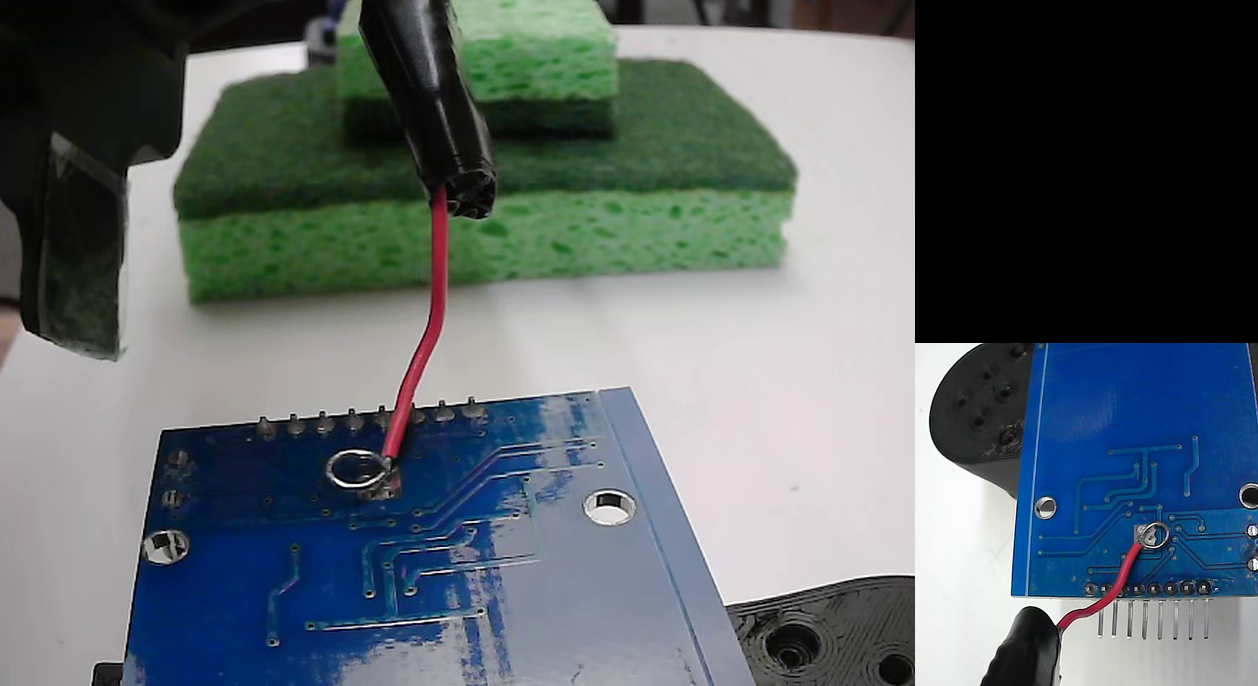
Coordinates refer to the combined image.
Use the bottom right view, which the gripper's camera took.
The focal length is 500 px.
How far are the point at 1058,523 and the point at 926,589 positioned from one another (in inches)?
5.77

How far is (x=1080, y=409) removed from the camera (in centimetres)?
17.6

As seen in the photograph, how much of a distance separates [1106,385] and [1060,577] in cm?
7.1

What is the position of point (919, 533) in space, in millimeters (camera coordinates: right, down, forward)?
(-104, 12, 292)

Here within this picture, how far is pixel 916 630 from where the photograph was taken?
274 millimetres

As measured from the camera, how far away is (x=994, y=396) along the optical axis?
0.651 feet

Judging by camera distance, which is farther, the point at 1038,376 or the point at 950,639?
the point at 950,639

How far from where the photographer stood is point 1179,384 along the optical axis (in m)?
0.16

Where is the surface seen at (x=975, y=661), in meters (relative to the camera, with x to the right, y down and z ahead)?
(-0.061, 0.081, 0.253)

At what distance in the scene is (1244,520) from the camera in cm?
14.5

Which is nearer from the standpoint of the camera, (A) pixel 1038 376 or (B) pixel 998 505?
(A) pixel 1038 376

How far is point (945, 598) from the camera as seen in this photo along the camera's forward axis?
272 millimetres

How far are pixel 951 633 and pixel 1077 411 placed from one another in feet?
0.51

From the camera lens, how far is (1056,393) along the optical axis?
18.2cm

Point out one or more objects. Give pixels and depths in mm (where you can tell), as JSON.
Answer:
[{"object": "circuit board", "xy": [1136, 422], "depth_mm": 166}, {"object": "ring terminal", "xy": [1156, 536]}, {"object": "red wire", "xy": [1115, 586]}]

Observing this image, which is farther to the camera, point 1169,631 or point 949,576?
point 949,576

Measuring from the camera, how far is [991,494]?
0.28m

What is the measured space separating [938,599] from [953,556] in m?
0.03
